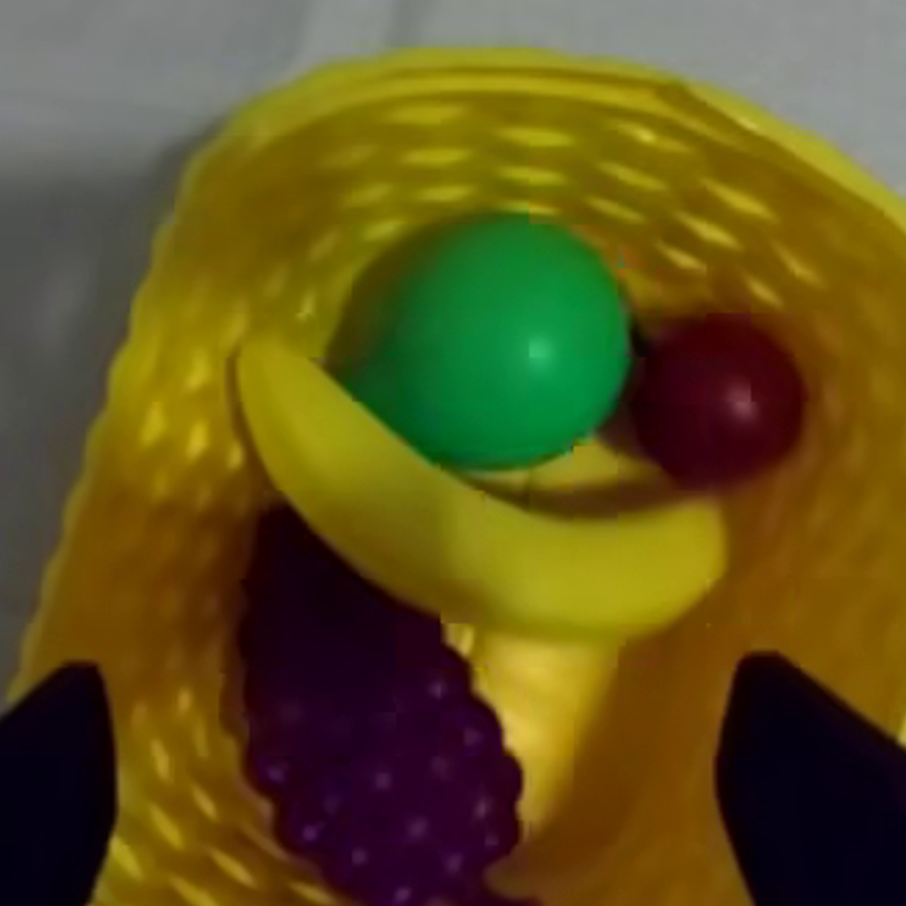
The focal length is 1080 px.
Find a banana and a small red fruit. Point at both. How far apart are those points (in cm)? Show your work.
Banana: at (594, 572), depth ≈ 28.5 cm
Small red fruit: at (716, 389), depth ≈ 28.1 cm
Difference across the image ≈ 5.9 cm
Depth difference = 28.5 − 28.1 = 0.4 cm
Distance = √(difference across the image² + depth difference²) = √(5.9² + 0.4²) = 5.9 cm
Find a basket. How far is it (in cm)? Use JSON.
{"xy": [411, 139], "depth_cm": 25.4}
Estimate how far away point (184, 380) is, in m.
0.25
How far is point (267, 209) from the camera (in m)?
0.25
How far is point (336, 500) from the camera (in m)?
0.28
